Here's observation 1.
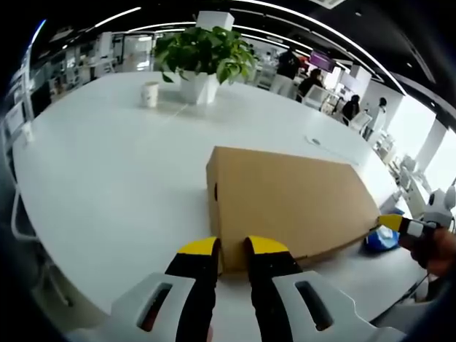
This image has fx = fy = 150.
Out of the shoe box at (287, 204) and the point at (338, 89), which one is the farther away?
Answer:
point at (338, 89)
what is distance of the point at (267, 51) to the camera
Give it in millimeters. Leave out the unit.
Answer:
4721
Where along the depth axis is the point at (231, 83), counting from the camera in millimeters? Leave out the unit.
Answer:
489
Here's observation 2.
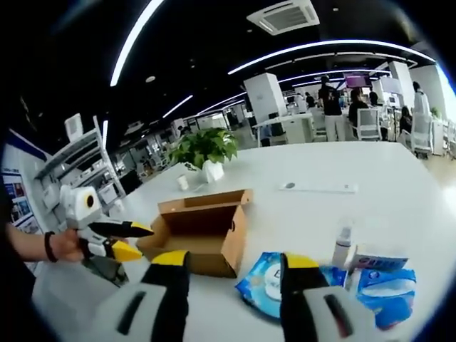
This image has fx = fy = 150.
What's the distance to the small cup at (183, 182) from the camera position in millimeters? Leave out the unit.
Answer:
856
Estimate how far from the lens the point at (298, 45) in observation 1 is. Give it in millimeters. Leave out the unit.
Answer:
4173
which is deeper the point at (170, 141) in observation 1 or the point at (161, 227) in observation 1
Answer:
point at (170, 141) in observation 1
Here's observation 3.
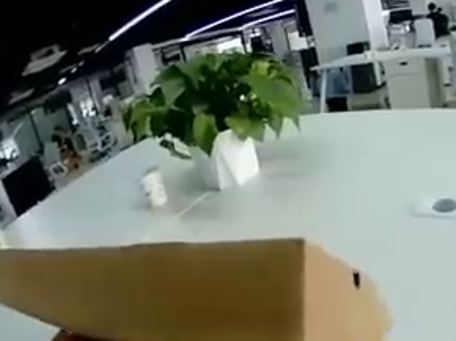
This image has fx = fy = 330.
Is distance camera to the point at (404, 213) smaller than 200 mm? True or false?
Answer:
False.
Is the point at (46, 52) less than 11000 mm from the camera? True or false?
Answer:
True.
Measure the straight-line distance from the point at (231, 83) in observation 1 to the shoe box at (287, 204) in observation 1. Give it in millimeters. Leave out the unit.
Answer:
488
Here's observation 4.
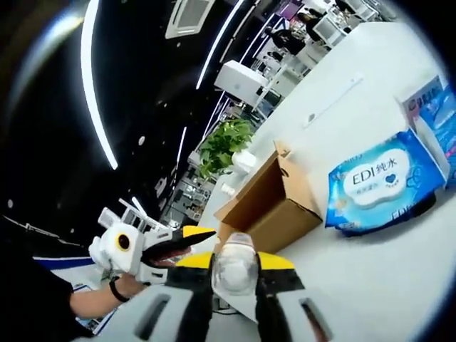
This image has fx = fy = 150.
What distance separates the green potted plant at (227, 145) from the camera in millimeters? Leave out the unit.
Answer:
733
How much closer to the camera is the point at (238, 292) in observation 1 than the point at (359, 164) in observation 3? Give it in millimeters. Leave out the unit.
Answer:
480
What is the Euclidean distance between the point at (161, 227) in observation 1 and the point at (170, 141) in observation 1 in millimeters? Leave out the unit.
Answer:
211
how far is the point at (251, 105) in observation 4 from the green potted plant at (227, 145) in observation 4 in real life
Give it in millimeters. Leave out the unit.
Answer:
5230
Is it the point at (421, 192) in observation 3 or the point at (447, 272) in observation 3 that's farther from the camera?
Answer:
point at (421, 192) in observation 3
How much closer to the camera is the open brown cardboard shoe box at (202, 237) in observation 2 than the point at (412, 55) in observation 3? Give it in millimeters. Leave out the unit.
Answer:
2157
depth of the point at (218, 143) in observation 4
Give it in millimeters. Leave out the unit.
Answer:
733
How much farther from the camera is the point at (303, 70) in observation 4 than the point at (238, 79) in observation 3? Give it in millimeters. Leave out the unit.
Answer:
1468
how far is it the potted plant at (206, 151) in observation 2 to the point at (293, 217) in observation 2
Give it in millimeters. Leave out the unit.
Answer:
523
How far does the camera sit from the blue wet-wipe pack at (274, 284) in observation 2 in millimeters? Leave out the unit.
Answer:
199
